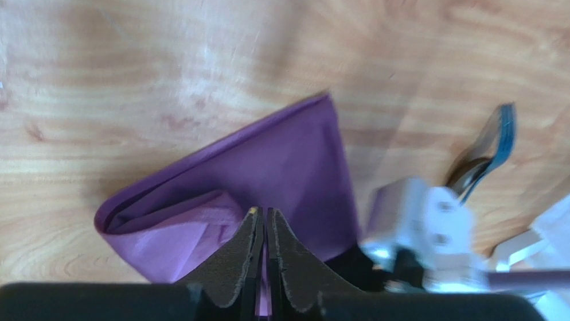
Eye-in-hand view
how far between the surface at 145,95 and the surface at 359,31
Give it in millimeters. 121 mm.
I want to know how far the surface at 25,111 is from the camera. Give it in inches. 6 in.
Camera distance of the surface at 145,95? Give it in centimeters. 18 cm.
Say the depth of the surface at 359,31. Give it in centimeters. 21 cm.
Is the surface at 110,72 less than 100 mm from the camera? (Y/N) N.
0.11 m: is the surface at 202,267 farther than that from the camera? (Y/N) N.
